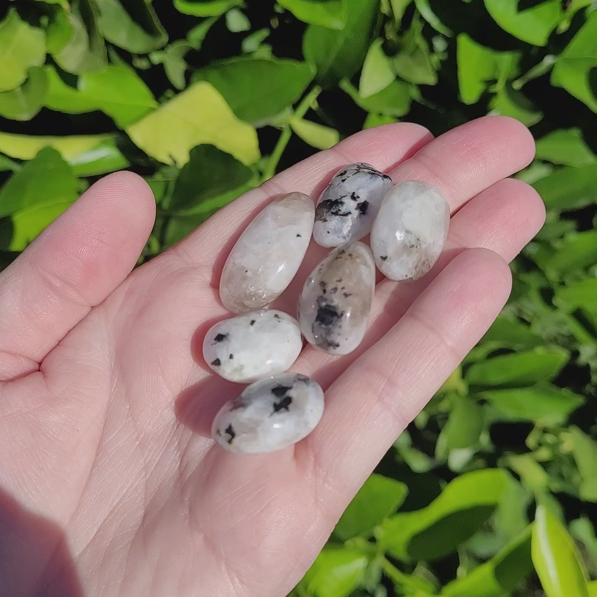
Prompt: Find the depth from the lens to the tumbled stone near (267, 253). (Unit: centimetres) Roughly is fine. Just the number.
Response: 29

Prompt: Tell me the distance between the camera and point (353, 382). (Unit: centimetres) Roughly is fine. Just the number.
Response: 27

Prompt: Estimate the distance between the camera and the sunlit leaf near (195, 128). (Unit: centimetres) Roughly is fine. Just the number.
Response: 29

